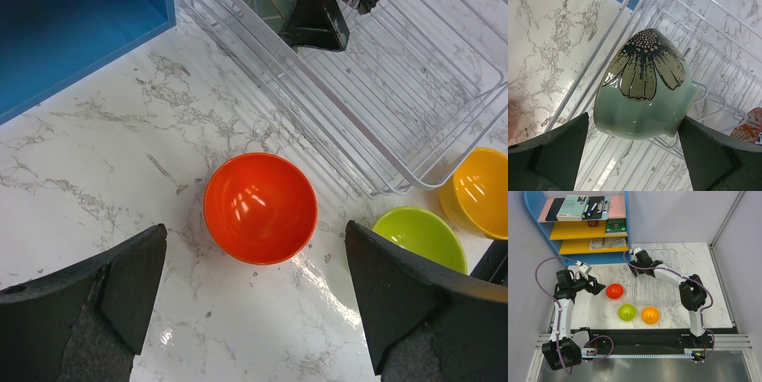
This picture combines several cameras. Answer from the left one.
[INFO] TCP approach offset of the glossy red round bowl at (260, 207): 4.7 in
